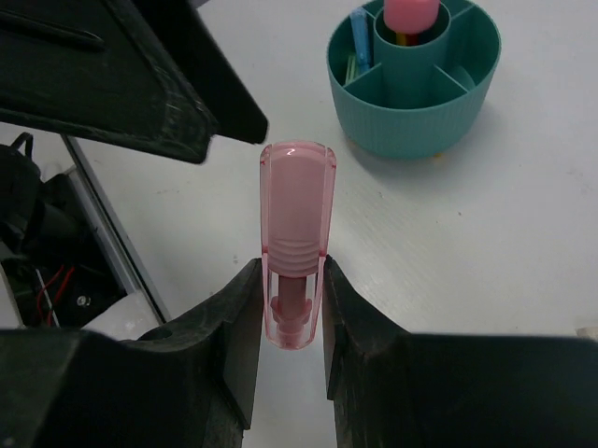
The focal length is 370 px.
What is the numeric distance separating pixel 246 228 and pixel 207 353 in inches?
12.74

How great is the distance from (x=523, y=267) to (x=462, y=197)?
0.272ft

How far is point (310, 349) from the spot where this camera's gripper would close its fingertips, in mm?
195

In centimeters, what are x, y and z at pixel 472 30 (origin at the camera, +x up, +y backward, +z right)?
(17.8, -33.7, 15.3)

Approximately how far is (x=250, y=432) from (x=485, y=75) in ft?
1.22

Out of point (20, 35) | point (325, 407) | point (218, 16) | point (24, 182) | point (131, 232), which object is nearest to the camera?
point (20, 35)

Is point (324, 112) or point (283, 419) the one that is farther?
point (324, 112)

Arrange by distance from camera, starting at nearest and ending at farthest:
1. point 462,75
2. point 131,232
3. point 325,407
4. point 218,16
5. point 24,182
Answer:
point 325,407 < point 24,182 < point 462,75 < point 131,232 < point 218,16

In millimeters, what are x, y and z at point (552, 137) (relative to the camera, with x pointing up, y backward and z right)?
(84, -363, 245)

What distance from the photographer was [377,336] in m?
0.07

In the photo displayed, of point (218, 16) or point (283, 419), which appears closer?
point (283, 419)

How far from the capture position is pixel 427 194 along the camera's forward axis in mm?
362

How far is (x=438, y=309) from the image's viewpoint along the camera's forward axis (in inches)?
12.40

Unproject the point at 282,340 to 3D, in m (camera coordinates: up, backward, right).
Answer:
(-0.048, -0.147, -0.010)

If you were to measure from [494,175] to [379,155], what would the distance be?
0.11 m

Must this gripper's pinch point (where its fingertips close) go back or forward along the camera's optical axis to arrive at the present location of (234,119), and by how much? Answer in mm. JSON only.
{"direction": "forward", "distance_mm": 31}

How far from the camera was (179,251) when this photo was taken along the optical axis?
385mm

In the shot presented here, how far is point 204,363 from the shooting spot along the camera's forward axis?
0.06 m

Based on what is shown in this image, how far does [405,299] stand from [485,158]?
6.59 inches

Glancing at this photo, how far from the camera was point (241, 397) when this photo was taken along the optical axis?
0.305ft

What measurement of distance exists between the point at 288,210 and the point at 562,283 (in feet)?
0.95

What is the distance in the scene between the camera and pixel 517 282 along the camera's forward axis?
31.2 centimetres

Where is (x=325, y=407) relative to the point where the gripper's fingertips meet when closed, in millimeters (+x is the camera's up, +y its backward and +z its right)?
(-134, -150, 21)

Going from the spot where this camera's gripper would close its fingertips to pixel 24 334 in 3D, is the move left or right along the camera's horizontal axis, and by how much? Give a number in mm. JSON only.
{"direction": "left", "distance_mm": 21}

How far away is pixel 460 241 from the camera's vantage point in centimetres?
33.6

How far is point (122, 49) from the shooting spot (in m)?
0.09
